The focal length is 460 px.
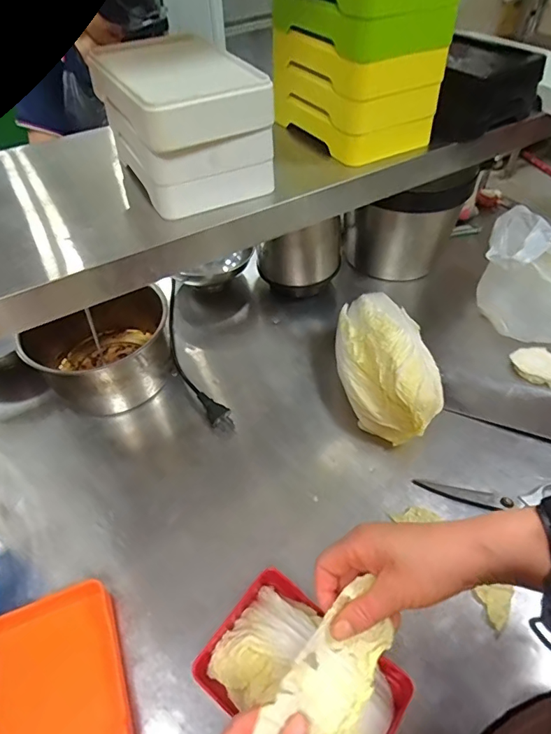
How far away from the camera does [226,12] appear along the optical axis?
224.2cm

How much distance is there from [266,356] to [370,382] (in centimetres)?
17.6

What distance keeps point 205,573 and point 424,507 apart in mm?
262

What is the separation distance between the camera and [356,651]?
33.6 cm

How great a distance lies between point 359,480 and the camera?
0.558m

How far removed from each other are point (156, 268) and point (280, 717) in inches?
14.09

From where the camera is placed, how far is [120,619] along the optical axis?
0.466m

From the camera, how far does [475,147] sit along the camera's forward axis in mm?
532

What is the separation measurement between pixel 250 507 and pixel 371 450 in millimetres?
173

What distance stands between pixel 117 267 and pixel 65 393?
0.271 metres

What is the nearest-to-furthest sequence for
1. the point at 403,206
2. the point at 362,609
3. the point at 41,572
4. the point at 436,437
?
the point at 362,609
the point at 41,572
the point at 436,437
the point at 403,206

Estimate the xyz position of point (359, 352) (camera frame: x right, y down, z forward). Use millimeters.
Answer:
(113, -19, 611)

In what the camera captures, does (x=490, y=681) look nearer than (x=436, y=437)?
Yes

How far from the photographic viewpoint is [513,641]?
447 mm

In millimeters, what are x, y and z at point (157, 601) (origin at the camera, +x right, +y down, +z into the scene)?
(-123, 246, 477)

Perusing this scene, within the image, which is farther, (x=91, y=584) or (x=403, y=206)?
(x=403, y=206)

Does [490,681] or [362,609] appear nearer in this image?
[362,609]

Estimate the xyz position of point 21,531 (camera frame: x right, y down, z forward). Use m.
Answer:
(-0.301, 0.195, 0.539)

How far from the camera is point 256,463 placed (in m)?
0.578

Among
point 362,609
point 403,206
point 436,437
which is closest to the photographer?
point 362,609

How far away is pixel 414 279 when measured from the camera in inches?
32.72

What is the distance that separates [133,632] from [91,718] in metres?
0.073

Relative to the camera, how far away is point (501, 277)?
26.91 inches
